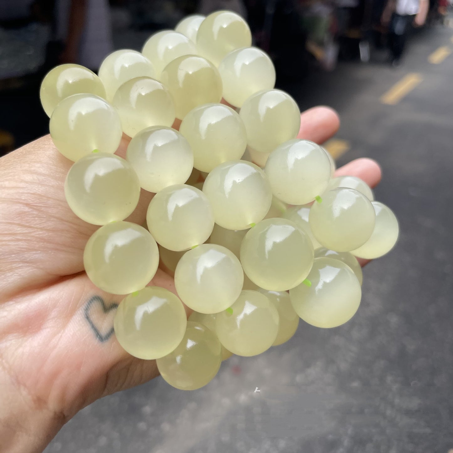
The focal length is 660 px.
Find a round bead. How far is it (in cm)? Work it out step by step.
Position in the image: (121, 257)
Opposite edges: (83, 263), (158, 252)
Size in pixels = sqrt((158 - 83)**2 + (263 - 252)**2) = 76 px
True size ~ 2.1 cm
Depth = focal length * true size / size in pixels = 660 * 2.1 / 76 = 18.2 cm
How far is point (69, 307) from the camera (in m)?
0.201
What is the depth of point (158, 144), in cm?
18.9
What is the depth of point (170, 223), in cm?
18.5
